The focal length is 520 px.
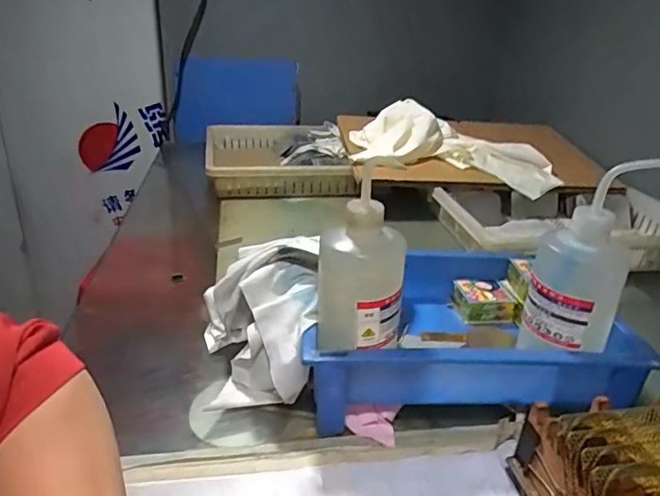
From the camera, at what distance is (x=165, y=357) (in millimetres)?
544

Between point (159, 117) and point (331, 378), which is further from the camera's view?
point (159, 117)

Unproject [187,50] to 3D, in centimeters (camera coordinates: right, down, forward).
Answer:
(-36.2, -50.0, 132.6)

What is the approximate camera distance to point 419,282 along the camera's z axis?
61.6 centimetres

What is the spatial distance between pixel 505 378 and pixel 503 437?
60mm

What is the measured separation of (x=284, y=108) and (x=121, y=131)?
48.3cm

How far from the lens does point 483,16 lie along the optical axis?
159.4 cm

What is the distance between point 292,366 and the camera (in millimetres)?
447

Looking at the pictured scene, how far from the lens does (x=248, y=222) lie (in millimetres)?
1047

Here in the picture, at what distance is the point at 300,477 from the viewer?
1.360 ft

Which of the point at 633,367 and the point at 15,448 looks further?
the point at 633,367

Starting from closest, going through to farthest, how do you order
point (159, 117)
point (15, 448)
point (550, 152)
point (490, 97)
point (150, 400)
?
point (15, 448)
point (150, 400)
point (550, 152)
point (159, 117)
point (490, 97)

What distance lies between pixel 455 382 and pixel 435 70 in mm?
1435

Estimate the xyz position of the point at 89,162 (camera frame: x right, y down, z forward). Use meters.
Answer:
(-0.740, -0.262, 1.610)

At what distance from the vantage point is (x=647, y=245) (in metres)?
0.772

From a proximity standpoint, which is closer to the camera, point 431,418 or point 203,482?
point 203,482

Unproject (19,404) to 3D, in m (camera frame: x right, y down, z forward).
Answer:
(-0.158, 0.079, 0.265)

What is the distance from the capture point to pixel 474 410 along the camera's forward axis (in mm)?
488

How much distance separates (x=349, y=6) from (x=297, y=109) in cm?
37.4

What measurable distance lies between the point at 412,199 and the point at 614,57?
1.177 meters

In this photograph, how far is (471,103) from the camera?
182.0 cm

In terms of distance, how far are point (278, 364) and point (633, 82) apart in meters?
1.853

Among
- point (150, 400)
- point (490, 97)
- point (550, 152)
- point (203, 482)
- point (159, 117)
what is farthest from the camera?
point (490, 97)
